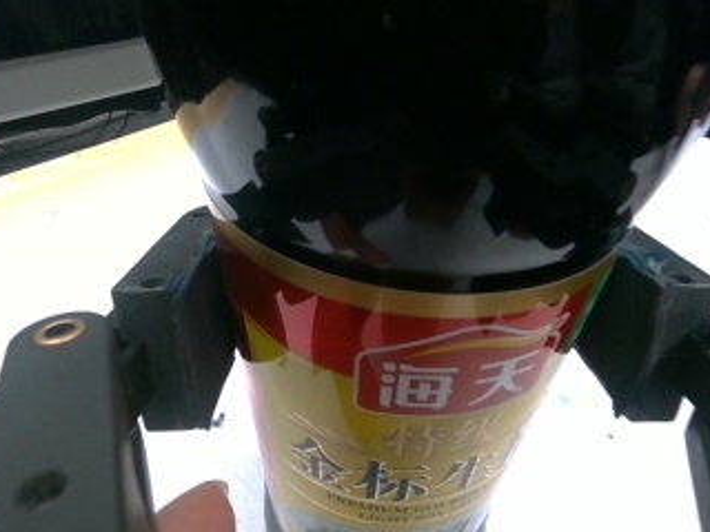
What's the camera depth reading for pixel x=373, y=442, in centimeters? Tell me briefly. It's about 8.5 centimetres away.
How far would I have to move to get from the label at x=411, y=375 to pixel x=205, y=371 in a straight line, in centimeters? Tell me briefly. They're about 3.9 centimetres apart.
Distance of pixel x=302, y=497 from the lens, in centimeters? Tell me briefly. Roughly 10.5 centimetres.
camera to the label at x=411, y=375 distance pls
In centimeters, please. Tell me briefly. About 7.4 centimetres from the camera.
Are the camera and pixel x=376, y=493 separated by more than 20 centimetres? No
